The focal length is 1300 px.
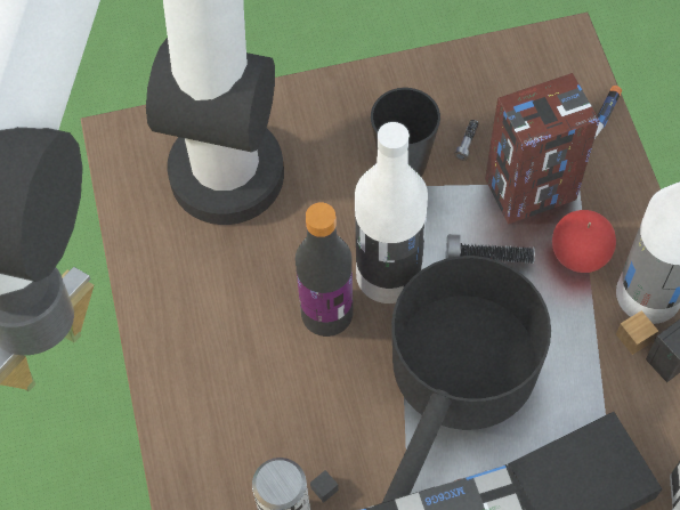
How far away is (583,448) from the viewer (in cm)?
137.4

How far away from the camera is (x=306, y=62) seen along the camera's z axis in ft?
8.582

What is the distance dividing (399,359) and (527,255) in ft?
0.746

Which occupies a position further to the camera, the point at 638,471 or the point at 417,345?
the point at 417,345

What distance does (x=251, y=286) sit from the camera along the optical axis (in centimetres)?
151.0

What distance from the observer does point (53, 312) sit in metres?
0.994

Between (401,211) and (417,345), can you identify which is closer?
(401,211)

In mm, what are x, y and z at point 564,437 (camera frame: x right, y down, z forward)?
(240, 195, 1380)

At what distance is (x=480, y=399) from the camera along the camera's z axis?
4.393 ft

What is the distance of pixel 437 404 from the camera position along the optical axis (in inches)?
52.59

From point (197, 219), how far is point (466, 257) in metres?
0.340

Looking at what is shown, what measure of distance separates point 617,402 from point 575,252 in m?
0.173

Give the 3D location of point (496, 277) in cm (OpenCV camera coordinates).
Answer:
(17.5, 2.5, 143.9)

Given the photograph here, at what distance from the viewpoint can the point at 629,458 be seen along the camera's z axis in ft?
4.490

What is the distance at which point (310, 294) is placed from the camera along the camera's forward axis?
138.9 cm

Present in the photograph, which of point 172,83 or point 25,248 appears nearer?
point 25,248

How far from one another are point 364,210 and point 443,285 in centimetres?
17.9

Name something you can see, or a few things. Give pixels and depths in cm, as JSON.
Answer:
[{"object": "cup", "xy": [413, 116], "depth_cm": 154.2}, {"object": "cube", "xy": [637, 332], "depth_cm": 144.1}, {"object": "bottle", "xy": [324, 274], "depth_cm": 134.7}]
